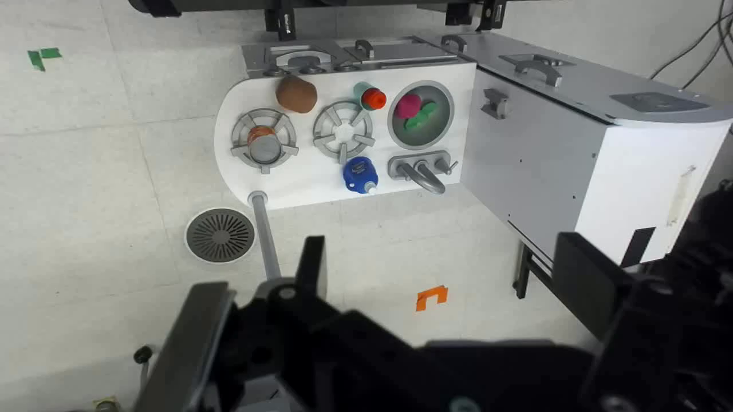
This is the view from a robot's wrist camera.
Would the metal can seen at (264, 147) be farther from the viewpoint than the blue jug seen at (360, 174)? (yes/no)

no

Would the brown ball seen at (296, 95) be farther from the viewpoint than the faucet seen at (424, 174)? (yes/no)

no

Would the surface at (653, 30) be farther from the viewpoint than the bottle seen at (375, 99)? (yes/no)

yes

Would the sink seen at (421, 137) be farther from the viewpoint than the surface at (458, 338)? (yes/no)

no

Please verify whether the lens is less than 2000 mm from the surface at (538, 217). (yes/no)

yes

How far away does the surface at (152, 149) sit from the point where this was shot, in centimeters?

The surface at (152, 149) sits about 126.3 cm away.

